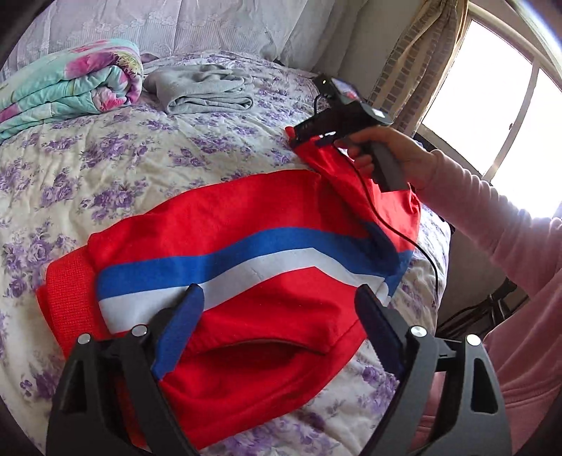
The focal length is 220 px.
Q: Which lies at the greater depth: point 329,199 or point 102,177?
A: point 329,199
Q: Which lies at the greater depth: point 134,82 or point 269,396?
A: point 134,82
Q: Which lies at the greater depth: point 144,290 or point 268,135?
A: point 268,135
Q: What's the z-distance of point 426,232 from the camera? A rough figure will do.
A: approximately 365 millimetres
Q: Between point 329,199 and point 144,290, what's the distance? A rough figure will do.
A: approximately 221 millimetres
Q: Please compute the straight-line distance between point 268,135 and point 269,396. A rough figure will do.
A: approximately 402 millimetres
